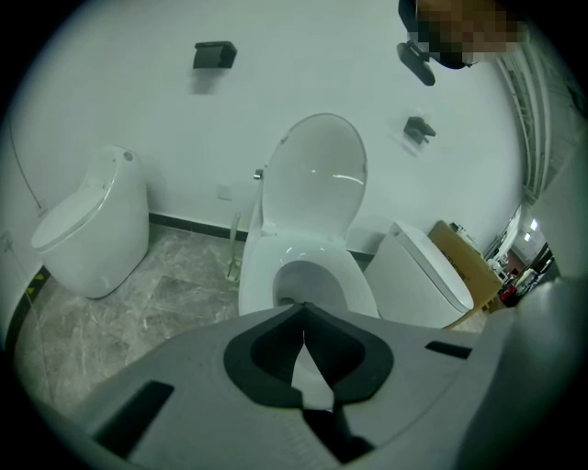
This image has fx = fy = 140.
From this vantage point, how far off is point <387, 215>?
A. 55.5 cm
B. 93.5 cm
B
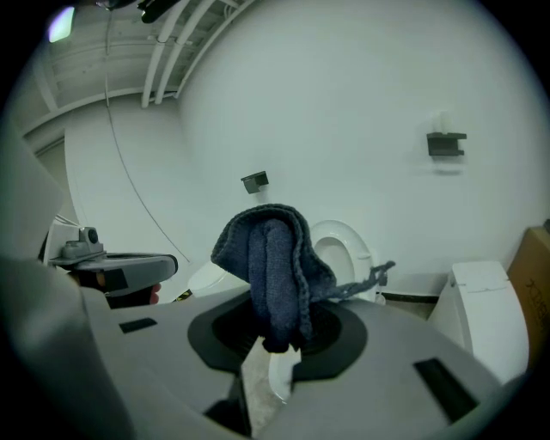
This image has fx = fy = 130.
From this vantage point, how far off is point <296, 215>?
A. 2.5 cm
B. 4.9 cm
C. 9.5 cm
C
